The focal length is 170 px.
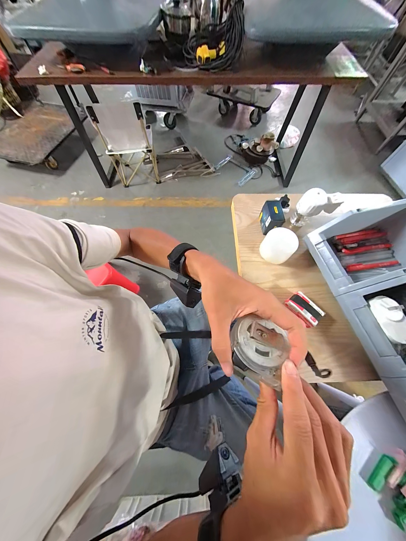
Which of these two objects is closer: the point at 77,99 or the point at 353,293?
the point at 353,293

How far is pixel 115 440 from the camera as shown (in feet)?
0.924

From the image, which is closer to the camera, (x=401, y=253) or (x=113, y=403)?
(x=113, y=403)

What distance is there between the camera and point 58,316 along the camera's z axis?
20.2cm

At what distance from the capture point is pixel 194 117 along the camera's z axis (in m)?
2.094

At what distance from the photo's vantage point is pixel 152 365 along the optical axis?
361 mm

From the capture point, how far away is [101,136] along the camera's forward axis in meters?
1.240

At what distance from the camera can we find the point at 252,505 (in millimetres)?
155

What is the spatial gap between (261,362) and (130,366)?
0.745 ft

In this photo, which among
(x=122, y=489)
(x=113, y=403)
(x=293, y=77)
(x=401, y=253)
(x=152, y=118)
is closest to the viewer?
(x=113, y=403)

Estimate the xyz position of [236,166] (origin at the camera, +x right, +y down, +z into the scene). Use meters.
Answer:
(0.324, -1.006, 1.658)

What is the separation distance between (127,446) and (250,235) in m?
0.517

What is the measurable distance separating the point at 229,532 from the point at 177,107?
249.0 centimetres

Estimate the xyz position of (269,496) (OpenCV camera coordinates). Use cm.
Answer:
(5.3, 18.1, 13.8)

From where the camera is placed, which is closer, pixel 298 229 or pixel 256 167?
pixel 298 229

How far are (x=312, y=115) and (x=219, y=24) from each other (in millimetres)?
731

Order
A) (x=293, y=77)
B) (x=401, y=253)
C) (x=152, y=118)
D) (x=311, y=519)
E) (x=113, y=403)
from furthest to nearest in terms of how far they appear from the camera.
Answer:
(x=152, y=118)
(x=293, y=77)
(x=401, y=253)
(x=113, y=403)
(x=311, y=519)

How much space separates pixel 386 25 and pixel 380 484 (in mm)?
1628

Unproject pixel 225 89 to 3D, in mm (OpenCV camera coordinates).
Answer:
(228, -1871, 1783)

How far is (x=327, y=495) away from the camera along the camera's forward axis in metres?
0.122

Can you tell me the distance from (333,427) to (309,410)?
0.070ft

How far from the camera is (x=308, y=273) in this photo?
16.92 inches

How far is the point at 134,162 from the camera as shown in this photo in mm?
1642
